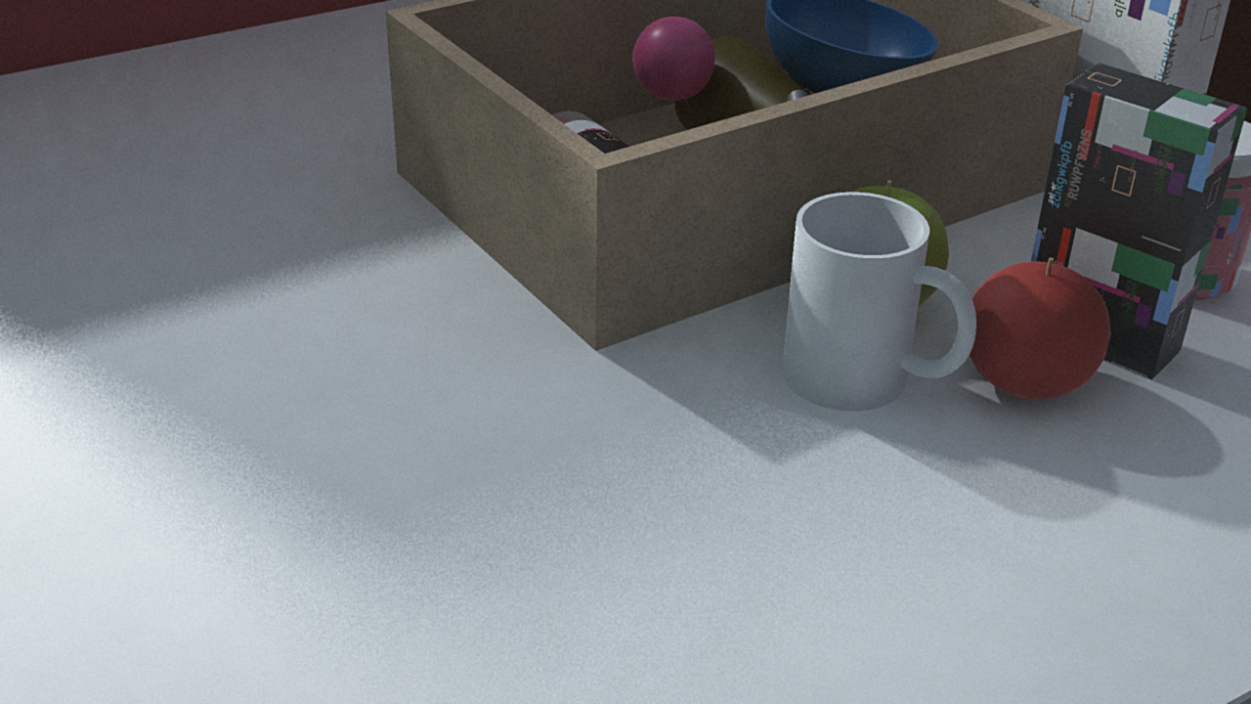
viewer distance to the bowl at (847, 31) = 110.5 cm
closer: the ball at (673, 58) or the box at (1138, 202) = The box
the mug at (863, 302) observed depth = 81.1 cm
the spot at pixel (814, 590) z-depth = 73.3 cm
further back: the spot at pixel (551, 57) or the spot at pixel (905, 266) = The spot at pixel (551, 57)
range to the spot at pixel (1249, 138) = 91.5 cm
